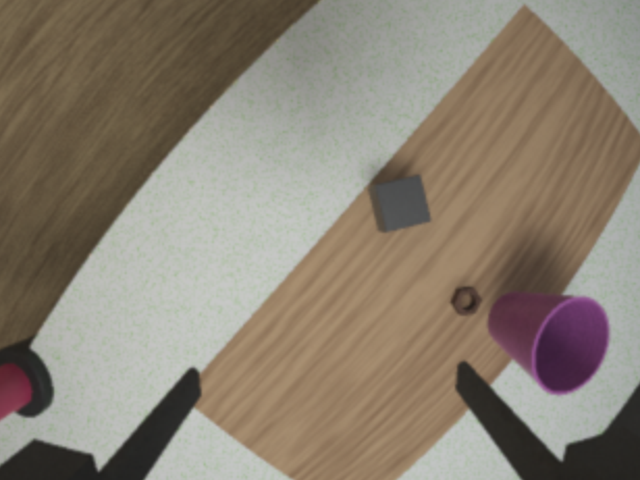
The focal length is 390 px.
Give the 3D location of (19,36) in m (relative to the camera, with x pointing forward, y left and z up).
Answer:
(0.278, 0.304, 0.200)

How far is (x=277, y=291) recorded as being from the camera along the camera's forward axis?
1.204 ft

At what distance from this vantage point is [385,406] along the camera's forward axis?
37.4cm

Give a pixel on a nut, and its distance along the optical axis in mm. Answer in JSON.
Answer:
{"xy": [472, 304], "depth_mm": 365}

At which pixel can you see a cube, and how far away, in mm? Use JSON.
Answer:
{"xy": [400, 204], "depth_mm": 325}

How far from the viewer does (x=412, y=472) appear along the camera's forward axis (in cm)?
38.0

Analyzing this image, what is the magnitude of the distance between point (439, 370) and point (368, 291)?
0.371 feet

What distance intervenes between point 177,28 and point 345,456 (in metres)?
0.610

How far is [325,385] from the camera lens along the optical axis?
37.2cm

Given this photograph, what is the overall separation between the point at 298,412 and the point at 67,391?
0.875 feet

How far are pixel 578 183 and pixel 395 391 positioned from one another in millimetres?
300

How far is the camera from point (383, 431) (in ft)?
1.232

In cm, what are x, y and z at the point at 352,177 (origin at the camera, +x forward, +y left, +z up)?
(36.6, -3.0, 5.8)

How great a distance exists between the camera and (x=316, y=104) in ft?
1.190

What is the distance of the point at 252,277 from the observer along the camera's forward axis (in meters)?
0.367

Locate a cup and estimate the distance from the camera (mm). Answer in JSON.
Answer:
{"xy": [560, 341], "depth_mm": 323}

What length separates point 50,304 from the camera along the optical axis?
814 mm
